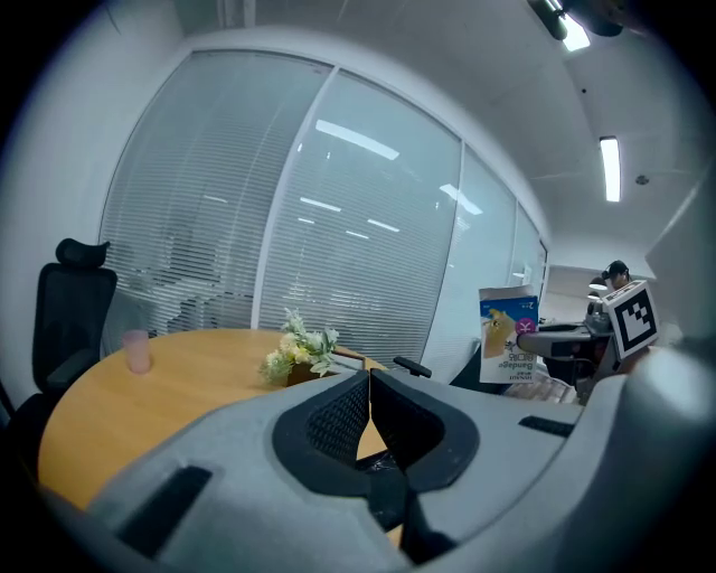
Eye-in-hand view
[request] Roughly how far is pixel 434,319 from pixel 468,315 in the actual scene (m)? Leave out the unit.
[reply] 0.412
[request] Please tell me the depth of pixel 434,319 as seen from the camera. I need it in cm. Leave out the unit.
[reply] 110.0
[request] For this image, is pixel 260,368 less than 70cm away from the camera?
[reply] Yep.
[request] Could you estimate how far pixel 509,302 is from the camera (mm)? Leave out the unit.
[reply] 207
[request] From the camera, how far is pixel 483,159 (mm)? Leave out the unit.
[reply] 1116
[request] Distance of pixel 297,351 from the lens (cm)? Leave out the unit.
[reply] 38.6
